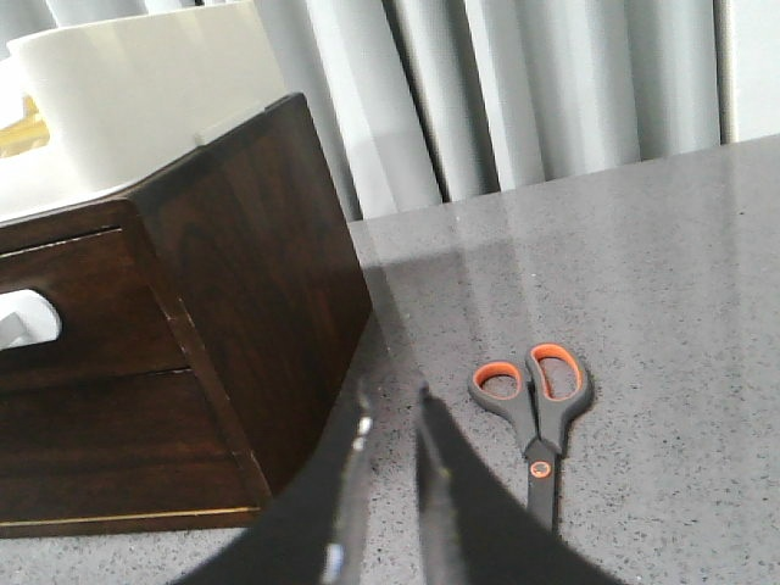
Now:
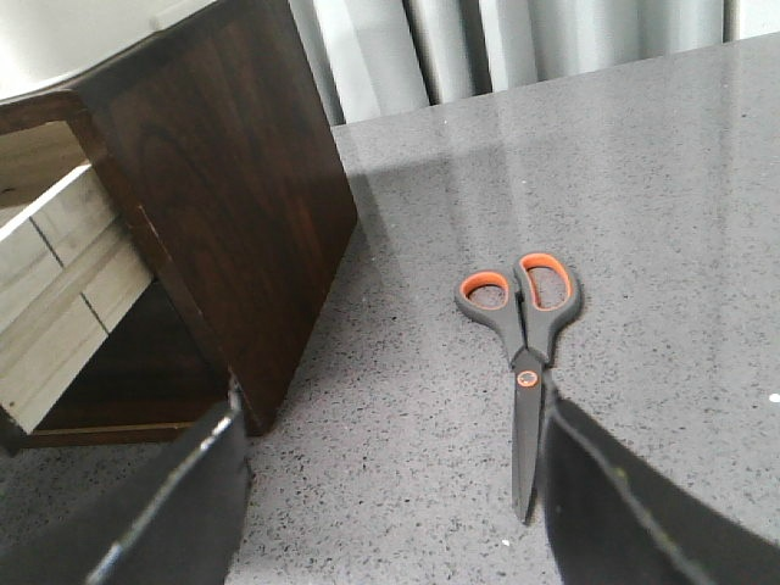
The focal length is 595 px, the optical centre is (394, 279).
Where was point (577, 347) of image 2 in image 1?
[588, 438]
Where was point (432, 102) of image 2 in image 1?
[444, 200]
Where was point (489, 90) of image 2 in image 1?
[498, 189]
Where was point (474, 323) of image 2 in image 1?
[487, 413]
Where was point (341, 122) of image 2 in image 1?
[359, 218]
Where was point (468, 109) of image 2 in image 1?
[479, 206]
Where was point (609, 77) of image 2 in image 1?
[613, 177]
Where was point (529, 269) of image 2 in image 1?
[540, 360]
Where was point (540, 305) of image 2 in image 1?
[551, 395]
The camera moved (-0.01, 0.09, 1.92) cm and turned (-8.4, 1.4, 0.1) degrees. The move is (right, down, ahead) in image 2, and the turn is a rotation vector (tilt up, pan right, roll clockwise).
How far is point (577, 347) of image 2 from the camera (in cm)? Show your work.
In image 1: (588, 438)
Lens distortion: small
Corrected for the turn = (588, 438) rotated by (8.4, -1.4, -0.1) degrees = (567, 346)
Parallax in x = 567 - 577 = -10 px
Pixels from centre = 567 - 394 = 173 px
Depth = (focal length × move right - pixels from centre × move ahead) / parallax = (595 × (-0.01) - 173 × 1.92) / (-10) = (-5.95 - 332.16) / (-10) = -338.11 / (-10) = 33.8 cm
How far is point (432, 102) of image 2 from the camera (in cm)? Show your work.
In image 1: (444, 200)
Lens distortion: small
Corrected for the turn = (444, 200) rotated by (8.4, -1.4, -0.1) degrees = (430, 109)
Parallax in y = 109 - 102 = 7 px, too small to triangulate
Estimated depth ≈ 75.7 cm
